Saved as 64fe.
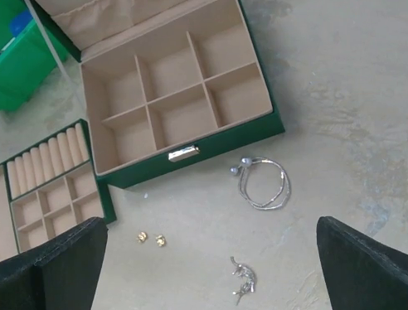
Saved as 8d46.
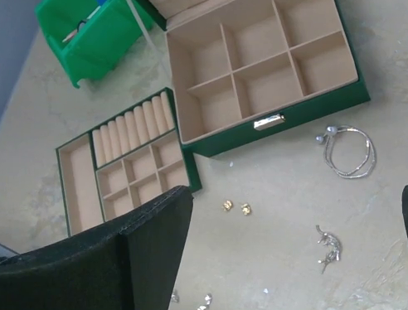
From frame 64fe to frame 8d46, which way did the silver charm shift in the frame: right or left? Right.
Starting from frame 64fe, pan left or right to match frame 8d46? Left.
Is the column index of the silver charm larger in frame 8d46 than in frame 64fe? Yes.
